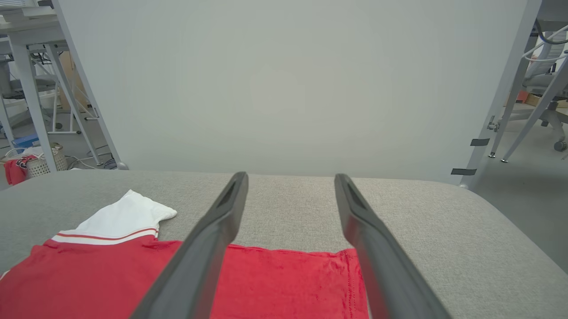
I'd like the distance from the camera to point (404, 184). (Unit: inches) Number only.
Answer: 17.6
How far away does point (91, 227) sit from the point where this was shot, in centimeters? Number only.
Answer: 33.1
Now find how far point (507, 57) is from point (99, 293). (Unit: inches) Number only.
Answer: 33.8
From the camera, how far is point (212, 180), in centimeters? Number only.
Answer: 46.8
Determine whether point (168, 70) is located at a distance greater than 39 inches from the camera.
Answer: nope
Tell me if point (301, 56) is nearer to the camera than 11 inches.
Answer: nope
